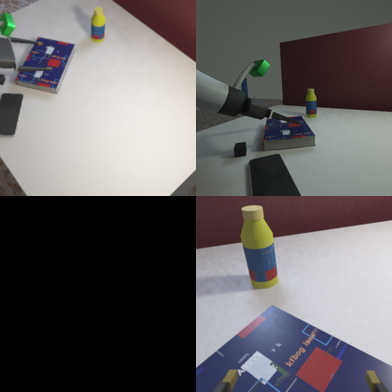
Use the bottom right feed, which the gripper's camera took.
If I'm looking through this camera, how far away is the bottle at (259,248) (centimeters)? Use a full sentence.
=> Seen from the camera, the bottle at (259,248) lies at a depth of 29.3 centimeters.
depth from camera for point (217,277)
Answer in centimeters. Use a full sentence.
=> The depth of point (217,277) is 37.7 centimeters.
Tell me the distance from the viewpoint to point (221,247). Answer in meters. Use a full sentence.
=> From the lens, point (221,247) is about 0.484 meters away.
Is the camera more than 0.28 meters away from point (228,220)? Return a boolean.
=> True
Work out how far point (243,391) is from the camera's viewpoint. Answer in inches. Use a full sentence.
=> The depth of point (243,391) is 6.9 inches.
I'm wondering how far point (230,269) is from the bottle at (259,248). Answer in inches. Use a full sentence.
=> The direct distance between the bottle at (259,248) and point (230,269) works out to 5.3 inches.
